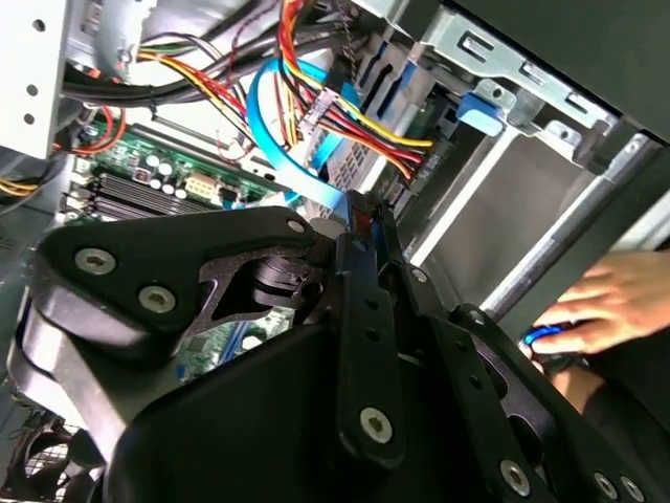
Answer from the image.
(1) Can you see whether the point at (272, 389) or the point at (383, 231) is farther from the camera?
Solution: the point at (383, 231)
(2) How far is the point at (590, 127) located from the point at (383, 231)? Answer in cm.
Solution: 9.2 cm
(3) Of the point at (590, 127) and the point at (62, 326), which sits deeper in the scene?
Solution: the point at (590, 127)
